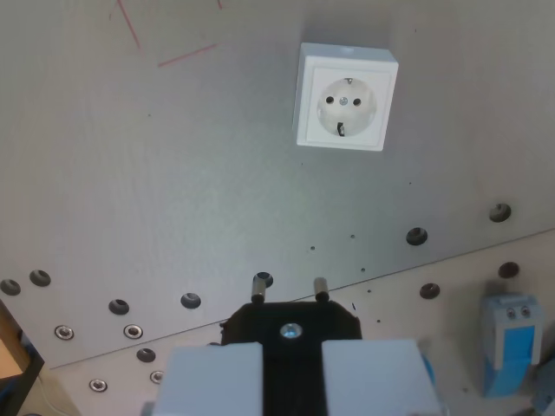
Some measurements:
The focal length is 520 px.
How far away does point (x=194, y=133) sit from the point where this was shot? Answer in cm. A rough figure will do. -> It's about 41 centimetres away.
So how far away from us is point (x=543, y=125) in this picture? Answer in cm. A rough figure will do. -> I'd estimate 41 centimetres.
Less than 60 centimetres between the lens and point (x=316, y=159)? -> Yes
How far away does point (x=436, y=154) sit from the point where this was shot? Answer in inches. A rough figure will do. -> The camera is 16 inches from point (x=436, y=154).
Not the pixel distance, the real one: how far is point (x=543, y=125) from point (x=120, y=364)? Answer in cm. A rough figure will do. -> 44 centimetres
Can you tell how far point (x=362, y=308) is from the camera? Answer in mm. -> The depth is 489 millimetres.
